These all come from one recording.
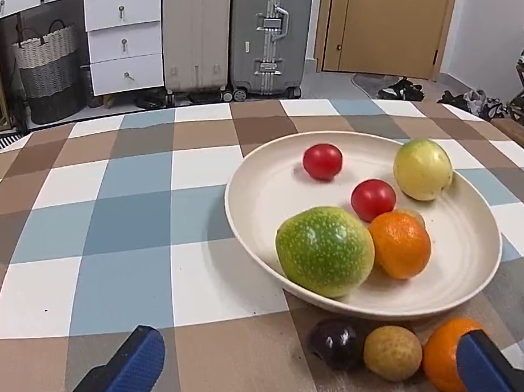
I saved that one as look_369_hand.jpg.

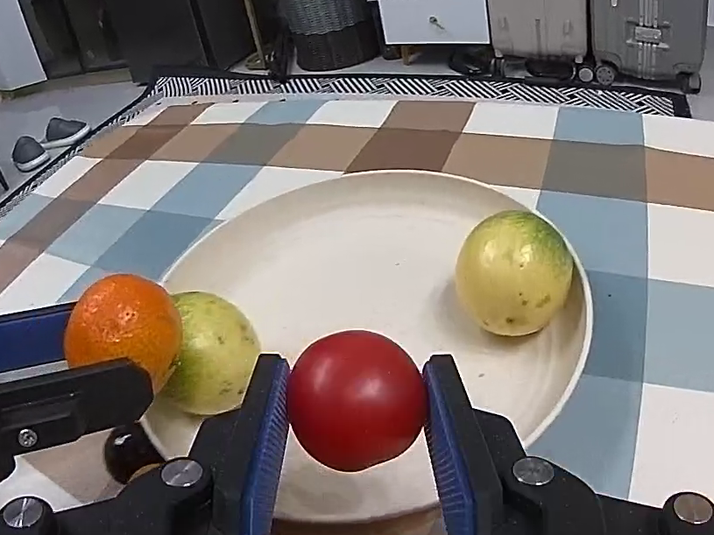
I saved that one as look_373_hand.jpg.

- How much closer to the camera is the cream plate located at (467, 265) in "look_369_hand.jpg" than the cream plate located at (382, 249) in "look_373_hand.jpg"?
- 4.1 cm
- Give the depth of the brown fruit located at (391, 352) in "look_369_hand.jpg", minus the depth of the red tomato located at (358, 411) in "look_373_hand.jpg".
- 6.5 cm
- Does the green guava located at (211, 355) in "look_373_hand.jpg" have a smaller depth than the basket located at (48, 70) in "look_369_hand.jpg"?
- yes
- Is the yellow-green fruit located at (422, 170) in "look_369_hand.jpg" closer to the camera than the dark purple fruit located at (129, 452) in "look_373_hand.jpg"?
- no
